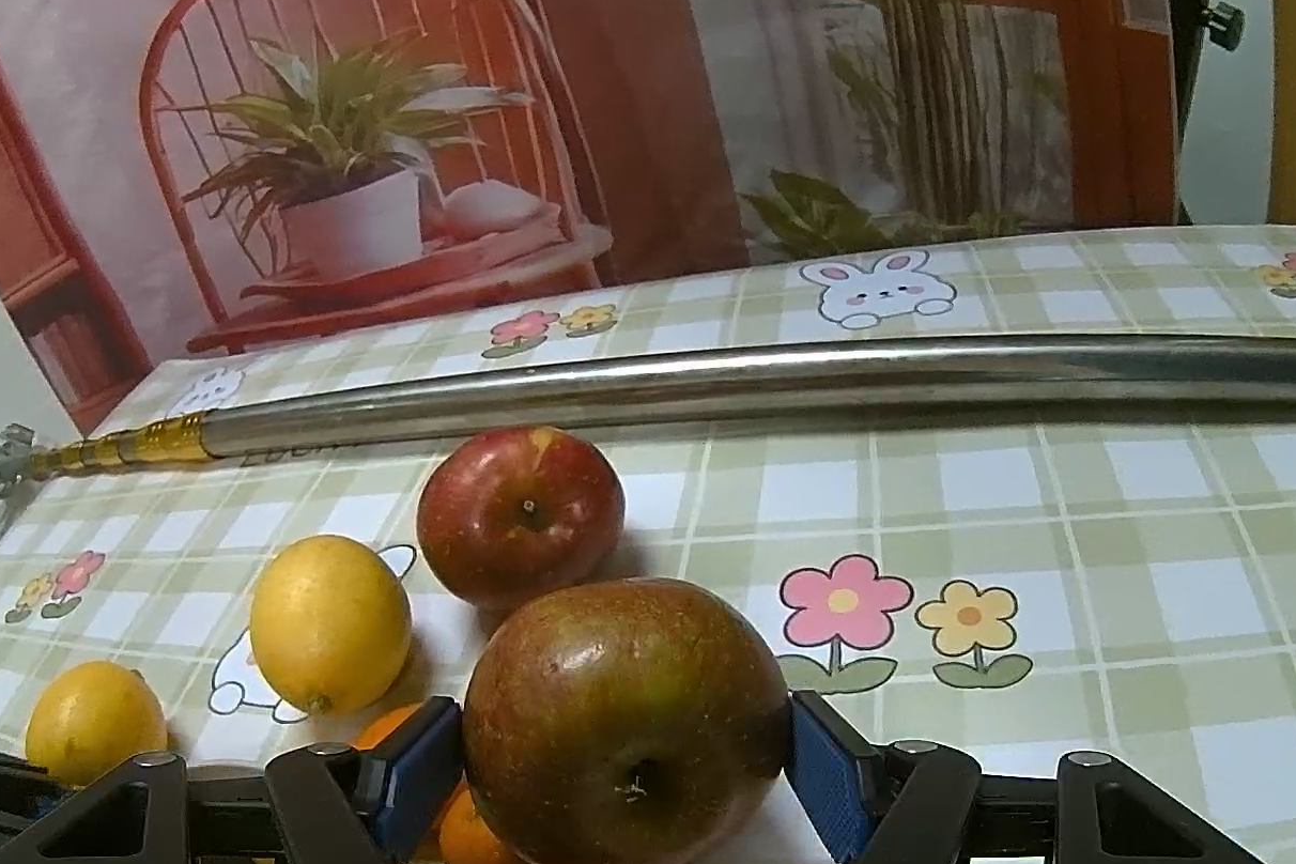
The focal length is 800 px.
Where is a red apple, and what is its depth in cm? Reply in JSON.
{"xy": [520, 514], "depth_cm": 24.6}
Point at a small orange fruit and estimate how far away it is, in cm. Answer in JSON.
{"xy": [473, 852], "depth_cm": 18.3}
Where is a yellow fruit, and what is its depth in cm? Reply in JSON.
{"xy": [329, 616], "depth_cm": 23.0}
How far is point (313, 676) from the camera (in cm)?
22.7
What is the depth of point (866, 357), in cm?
29.1
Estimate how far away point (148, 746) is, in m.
0.234
